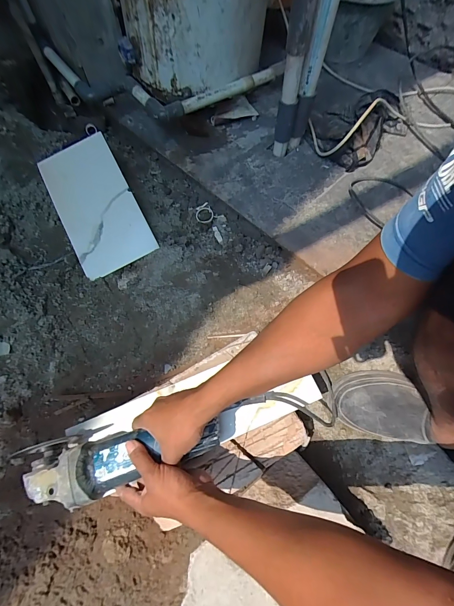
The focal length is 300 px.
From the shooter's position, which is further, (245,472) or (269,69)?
(269,69)

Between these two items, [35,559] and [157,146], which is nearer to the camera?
[35,559]

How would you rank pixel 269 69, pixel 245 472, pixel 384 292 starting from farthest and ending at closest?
pixel 269 69 → pixel 245 472 → pixel 384 292

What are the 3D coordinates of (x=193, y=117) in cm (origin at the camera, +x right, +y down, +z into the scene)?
(-8.6, -47.5, 77.1)

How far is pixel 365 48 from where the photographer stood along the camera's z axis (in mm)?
881

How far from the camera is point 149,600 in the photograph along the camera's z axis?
462 millimetres

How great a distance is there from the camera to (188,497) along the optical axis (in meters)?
0.34

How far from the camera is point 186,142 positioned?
0.77m

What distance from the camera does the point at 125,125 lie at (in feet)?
2.74

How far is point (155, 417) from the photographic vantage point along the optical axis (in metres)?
0.39

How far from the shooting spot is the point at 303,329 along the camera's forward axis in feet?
1.07

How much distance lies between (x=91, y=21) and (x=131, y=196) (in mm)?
504

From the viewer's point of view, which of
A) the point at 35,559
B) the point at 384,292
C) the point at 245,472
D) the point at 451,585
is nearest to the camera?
the point at 451,585

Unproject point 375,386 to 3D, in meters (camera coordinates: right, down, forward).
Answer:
(0.259, 0.145, 0.516)

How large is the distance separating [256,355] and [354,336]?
0.11 m

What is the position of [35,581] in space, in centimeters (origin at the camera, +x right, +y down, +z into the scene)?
(-31.0, 45.0, 48.0)

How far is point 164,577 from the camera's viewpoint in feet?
1.54

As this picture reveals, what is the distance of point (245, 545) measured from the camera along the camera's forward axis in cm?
28.0

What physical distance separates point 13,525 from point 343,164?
98.4 centimetres

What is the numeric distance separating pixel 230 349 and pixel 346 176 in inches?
19.93

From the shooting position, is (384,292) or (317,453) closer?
(384,292)

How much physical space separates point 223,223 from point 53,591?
0.75 metres

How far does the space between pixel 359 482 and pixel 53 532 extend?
20.92 inches
